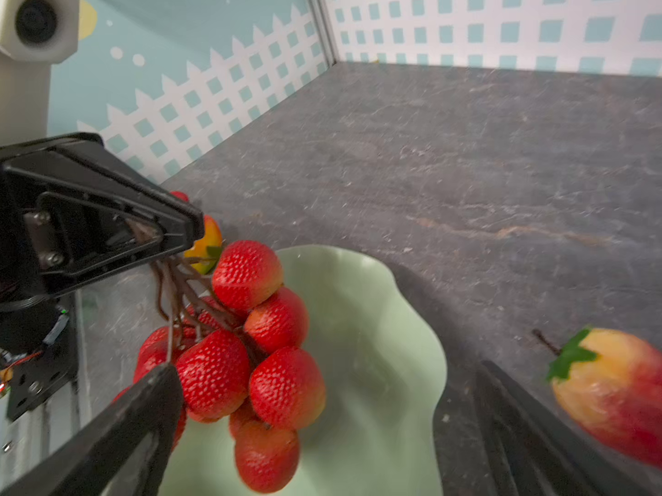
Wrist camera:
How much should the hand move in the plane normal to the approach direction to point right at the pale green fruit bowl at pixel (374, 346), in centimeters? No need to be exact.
Shift 4 centimeters right and 11 centimeters down.
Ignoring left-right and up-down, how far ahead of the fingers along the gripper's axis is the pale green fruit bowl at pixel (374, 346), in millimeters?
106 millimeters more.
